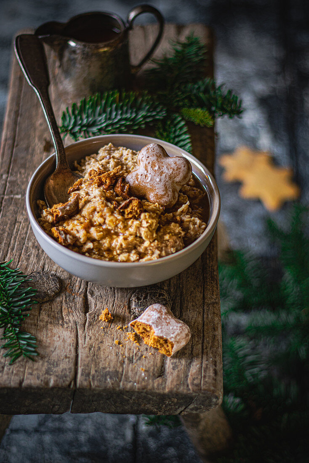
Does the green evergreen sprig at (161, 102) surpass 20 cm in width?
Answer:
no
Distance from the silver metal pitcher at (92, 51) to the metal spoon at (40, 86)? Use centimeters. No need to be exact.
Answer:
6
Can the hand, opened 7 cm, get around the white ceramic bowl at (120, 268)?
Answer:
no
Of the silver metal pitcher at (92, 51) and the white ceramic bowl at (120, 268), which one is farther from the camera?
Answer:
silver metal pitcher
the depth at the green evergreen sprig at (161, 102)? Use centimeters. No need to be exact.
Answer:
57
